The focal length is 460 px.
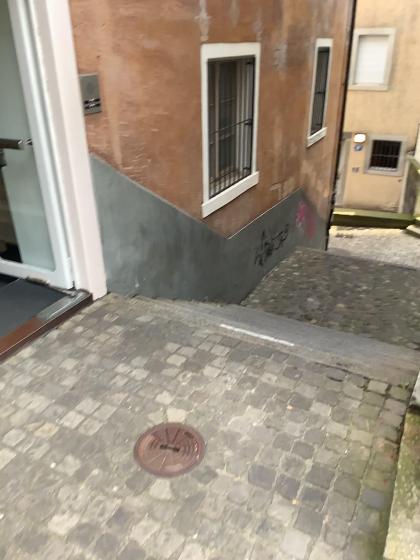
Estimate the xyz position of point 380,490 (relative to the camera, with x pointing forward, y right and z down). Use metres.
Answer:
(1.80, 0.67, 0.84)

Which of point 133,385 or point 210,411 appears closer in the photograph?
point 210,411

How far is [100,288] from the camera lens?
324 centimetres

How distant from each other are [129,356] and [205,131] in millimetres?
2523

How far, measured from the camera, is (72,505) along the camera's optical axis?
5.71 ft

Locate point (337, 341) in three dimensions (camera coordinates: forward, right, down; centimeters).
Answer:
(374, 103, 54)

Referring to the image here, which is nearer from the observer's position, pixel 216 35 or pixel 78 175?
pixel 78 175

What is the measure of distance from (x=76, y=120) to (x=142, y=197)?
36.4 inches

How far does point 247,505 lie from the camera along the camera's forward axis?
1.74 m

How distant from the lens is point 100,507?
173 cm

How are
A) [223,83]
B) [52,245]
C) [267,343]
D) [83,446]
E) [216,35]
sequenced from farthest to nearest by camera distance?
[223,83]
[216,35]
[52,245]
[267,343]
[83,446]

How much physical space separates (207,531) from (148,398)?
79 cm

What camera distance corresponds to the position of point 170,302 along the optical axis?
351 centimetres

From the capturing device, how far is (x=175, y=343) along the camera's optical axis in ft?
9.15

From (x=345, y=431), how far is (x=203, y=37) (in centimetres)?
335

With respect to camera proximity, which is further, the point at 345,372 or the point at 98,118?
the point at 98,118

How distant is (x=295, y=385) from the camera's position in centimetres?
242

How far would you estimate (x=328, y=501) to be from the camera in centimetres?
176

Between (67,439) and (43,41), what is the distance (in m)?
2.07

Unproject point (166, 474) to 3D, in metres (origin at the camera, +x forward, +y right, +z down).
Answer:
(1.87, -0.17, 0.81)

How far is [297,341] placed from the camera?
3.56 meters

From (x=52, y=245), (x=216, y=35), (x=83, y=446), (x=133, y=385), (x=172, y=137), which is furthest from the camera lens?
(x=216, y=35)

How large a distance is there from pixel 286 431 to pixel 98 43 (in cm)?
246
